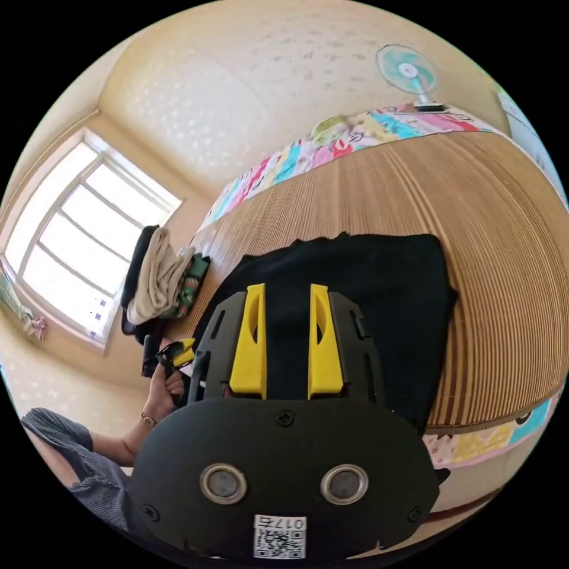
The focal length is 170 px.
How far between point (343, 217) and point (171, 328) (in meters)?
0.855

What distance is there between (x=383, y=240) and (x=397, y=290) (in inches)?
4.44

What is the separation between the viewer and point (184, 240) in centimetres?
158.0

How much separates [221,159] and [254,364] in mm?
2002

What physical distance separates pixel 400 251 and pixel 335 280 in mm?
137

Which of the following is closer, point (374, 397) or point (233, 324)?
point (374, 397)

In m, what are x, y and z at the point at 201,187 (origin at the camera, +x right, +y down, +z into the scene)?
(-1.042, -1.296, 1.708)

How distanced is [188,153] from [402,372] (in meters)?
2.312

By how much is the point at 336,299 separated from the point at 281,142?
1656 mm

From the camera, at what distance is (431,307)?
18.5 cm

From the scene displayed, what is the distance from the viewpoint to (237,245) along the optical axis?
2.157 ft

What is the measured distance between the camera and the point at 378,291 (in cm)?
24.9

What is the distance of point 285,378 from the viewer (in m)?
0.276

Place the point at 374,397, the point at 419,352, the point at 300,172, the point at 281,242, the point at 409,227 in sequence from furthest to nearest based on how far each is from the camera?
the point at 300,172 → the point at 281,242 → the point at 409,227 → the point at 419,352 → the point at 374,397

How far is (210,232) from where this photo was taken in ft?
3.362

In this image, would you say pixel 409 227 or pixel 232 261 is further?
pixel 232 261

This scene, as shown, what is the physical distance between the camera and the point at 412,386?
6.24 inches

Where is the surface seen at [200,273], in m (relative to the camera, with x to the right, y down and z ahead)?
(-0.375, -0.078, 0.687)

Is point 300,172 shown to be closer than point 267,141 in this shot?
Yes

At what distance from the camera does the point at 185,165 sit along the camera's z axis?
141.1cm

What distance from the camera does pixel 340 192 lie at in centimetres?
44.3

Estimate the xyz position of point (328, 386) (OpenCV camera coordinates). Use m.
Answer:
(0.017, 0.038, 0.059)

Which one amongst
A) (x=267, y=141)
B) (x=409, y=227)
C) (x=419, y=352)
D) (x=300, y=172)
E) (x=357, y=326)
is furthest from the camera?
(x=267, y=141)
